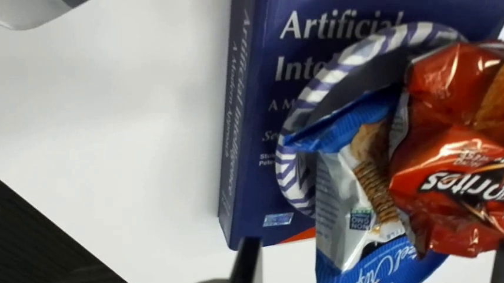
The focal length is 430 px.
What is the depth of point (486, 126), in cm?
24.1
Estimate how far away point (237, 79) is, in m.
0.274
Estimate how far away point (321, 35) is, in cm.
25.4
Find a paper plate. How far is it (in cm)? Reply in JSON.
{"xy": [369, 67], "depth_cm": 24.9}
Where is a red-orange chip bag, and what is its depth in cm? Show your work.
Pixel: (478, 98)
Edges: (446, 253), (487, 42)
Size in the image = sqrt((487 - 446)**2 + (253 - 42)**2) = 215 px
Real size ~ 12.1 cm
Depth = focal length * real size / size in the image = 430 * 12.1 / 215 = 24.2 cm
